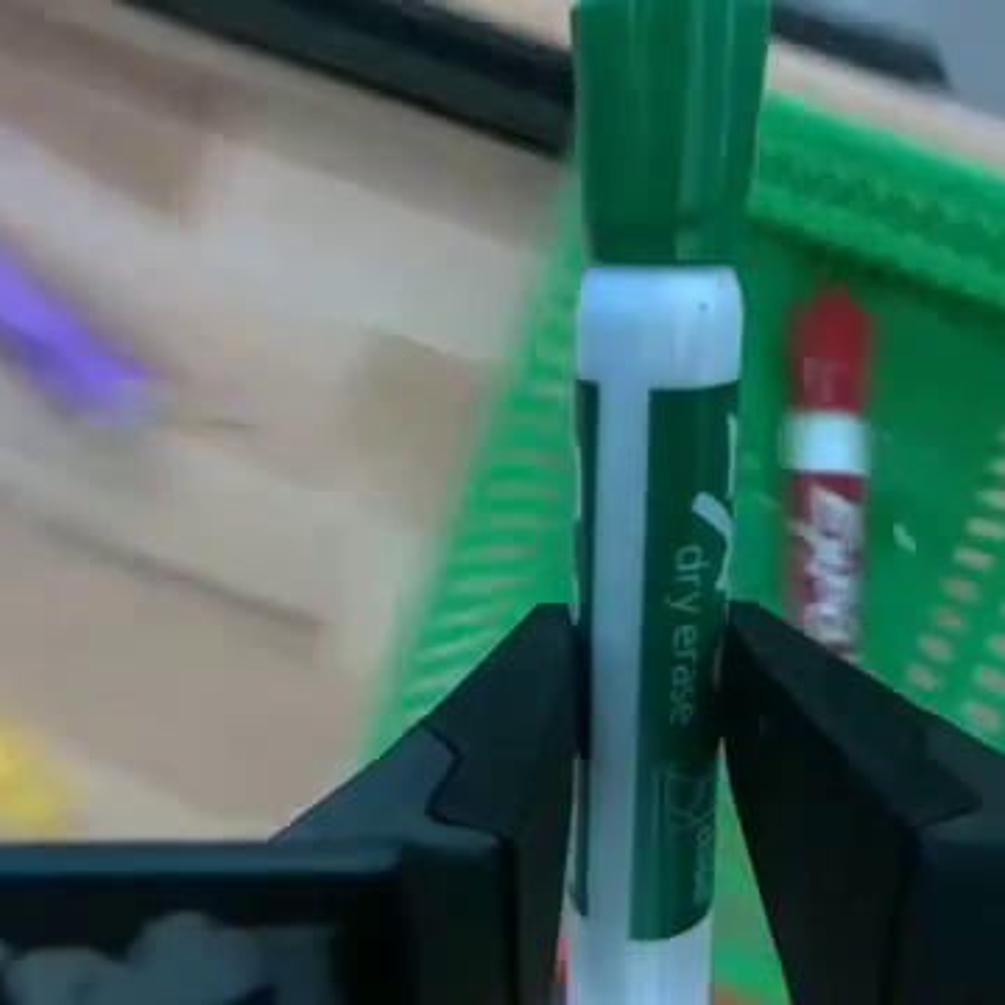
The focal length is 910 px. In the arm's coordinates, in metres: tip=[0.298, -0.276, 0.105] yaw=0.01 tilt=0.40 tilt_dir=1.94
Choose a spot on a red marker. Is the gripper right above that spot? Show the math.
Red marker: pixel (824, 462)
Where the gripper would land: (663, 649)
Error right in the picture ≈ 0.030 m
Error up in the picture ≈ 0.027 m
Picture right, in the arm's axes = (cos(yaw), sin(yaw)) = (cos(0.01), sin(0.01)) = (1.000, 0.010)
Picture up, in the arm's axes = (-sin(yaw), cos(yaw)) = (-0.010, 1.000)
Move = error right · picture right + error up · picture up = 0.030 · (1.000, 0.010) + 0.027 · (-0.010, 1.000) = (0.030, 0.027) m
Target = tip + move = (0.298, -0.276) + (0.030, 0.027) = (0.328, -0.249) m
Distance to move = √(0.030² + 0.027²) = 0.040 m
Lined up (within 0.02 m)? 0.040 ≥ 0.02, so no
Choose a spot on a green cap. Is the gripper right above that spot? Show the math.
Green cap: pixel (668, 135)
Where the gripper would land: (663, 649)
Error right in the picture ≈ 0.002 m
Error up in the picture ≈ 0.049 m
Picture right, in the arm's axes = (cos(yaw), sin(yaw)) = (cos(0.01), sin(0.01)) = (1.000, 0.010)
Picture up, in the arm's axes = (-sin(yaw), cos(yaw)) = (-0.010, 1.000)
Move = error right · picture right + error up · picture up = 0.002 · (1.000, 0.010) + 0.049 · (-0.010, 1.000) = (0.002, 0.049) m
Target = tip + move = (0.298, -0.276) + (0.002, 0.049) = (0.300, -0.227) m
Distance to move = √(0.002² + 0.049²) = 0.049 m
Lined up (within 0.02 m)? 0.049 ≥ 0.02, so no
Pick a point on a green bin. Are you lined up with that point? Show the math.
Green bin: pixel (1000, 395)
Where the gripper would land: (663, 649)
Error right in the picture ≈ 0.070 m
Error up in the picture ≈ 0.042 m
Picture right, in the arm's axes = (cos(yaw), sin(yaw)) = (cos(0.01), sin(0.01)) = (1.000, 0.010)
Picture up, in the arm's axes = (-sin(yaw), cos(yaw)) = (-0.010, 1.000)
Move = error right · picture right + error up · picture up = 0.070 · (1.000, 0.010) + 0.042 · (-0.010, 1.000) = (0.070, 0.043) m
Target = tip + move = (0.298, -0.276) + (0.070, 0.043) = (0.368, -0.233) m
Distance to move = √(0.070² + 0.043²) = 0.082 m
Lined up (within 0.02 m)? 0.082 ≥ 0.02, so no
